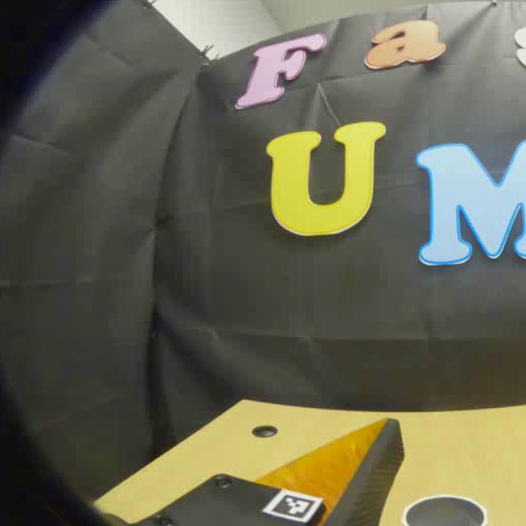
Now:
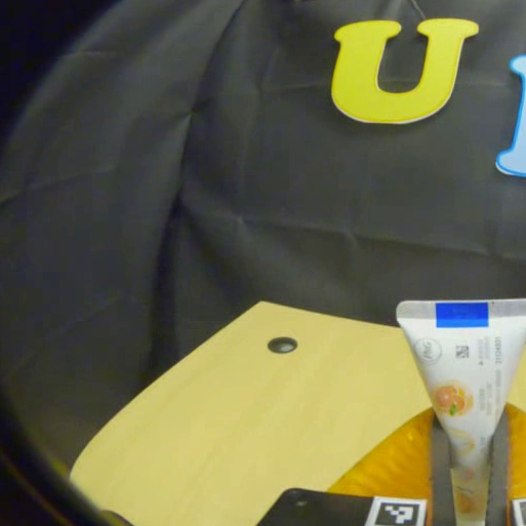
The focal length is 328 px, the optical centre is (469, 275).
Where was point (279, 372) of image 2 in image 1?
[264, 452]
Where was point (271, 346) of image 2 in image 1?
[255, 432]
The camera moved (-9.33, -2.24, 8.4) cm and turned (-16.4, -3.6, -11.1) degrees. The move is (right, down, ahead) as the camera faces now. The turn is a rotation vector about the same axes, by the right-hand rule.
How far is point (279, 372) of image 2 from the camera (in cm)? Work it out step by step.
In image 1: (264, 452)
Lens distortion: too large to triangulate
Depth ≈ 46.1 cm
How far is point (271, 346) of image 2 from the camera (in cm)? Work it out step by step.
In image 1: (255, 432)
Lens distortion: too large to triangulate
Depth ≈ 53.4 cm
